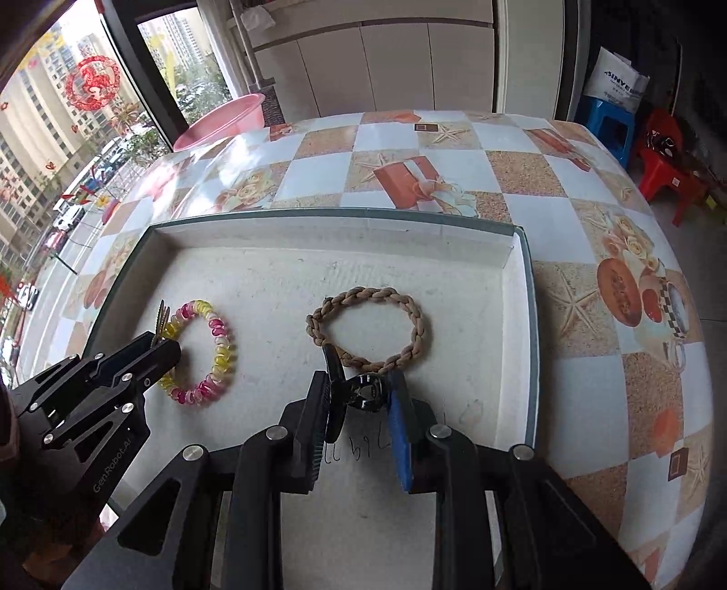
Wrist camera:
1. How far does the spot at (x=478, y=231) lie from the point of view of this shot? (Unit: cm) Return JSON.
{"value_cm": 13.3}
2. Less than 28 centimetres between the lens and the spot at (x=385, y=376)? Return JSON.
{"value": true}
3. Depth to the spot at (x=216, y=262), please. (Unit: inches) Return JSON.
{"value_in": 7.7}
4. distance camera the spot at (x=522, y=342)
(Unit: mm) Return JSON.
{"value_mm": 106}
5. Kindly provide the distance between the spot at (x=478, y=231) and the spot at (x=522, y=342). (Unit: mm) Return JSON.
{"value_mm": 62}
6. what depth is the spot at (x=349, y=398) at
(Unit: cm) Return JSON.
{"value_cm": 11.6}
